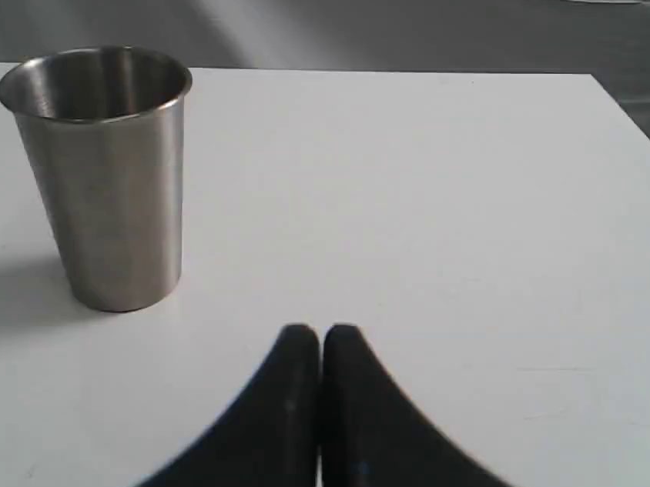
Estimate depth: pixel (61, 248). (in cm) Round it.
36 cm
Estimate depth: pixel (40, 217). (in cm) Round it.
44 cm
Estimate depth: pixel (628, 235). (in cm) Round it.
49 cm
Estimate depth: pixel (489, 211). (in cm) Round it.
50 cm
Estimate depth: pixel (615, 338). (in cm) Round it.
40 cm
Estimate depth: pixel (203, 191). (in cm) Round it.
49 cm
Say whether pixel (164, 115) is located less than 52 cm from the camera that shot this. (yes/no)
Yes
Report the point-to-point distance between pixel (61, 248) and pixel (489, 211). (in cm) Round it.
29 cm
